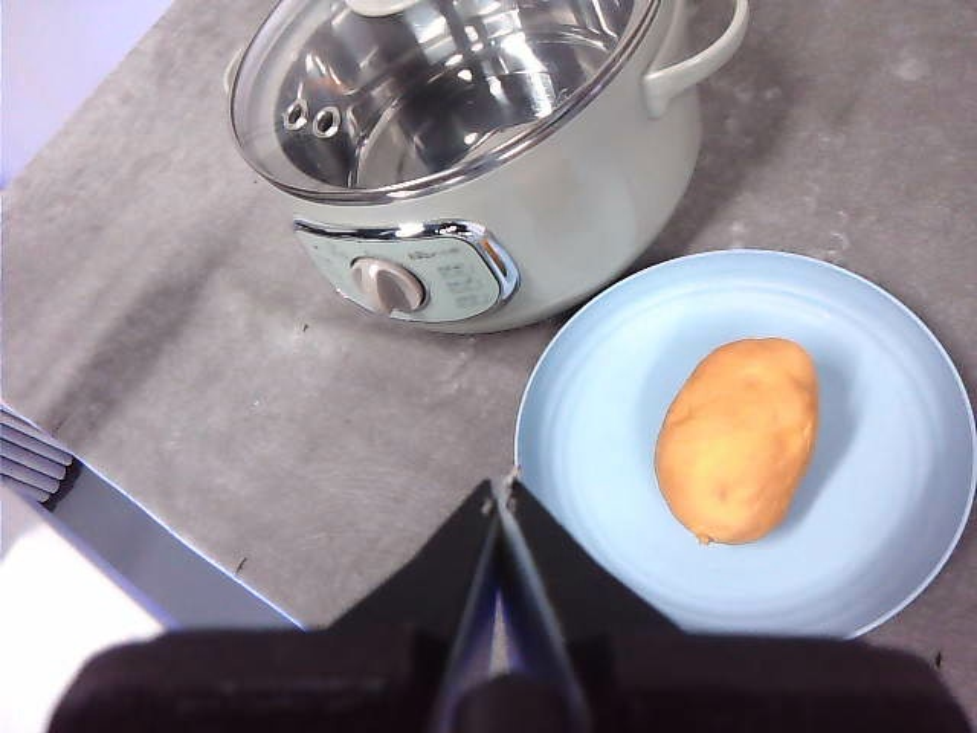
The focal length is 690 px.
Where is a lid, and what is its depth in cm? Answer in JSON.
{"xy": [443, 84], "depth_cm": 46.7}
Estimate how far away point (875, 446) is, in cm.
31.5
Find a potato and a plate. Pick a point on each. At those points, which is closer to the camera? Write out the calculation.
Potato: at (739, 439), depth ≈ 28.1 cm
Plate: at (611, 413), depth ≈ 36.6 cm
Depths: 28.1 < 36.6
Closer to the camera: potato
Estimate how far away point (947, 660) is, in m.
0.272
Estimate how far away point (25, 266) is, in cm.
63.6
